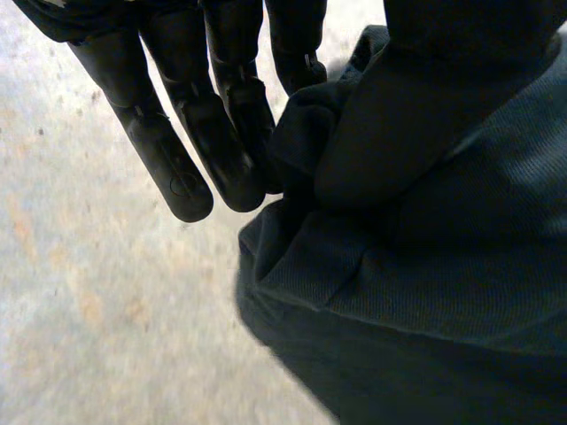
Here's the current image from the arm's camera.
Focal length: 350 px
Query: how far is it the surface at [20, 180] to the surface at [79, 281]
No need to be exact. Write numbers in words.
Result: one hundred ninety millimetres
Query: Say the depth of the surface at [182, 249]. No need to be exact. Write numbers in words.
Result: five hundred thirty-six millimetres
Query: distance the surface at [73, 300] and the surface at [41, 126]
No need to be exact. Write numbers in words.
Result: two hundred ninety-four millimetres
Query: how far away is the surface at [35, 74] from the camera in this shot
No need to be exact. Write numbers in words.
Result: five hundred eighty-nine millimetres
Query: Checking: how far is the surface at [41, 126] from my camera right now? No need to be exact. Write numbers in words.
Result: five hundred sixty-six millimetres
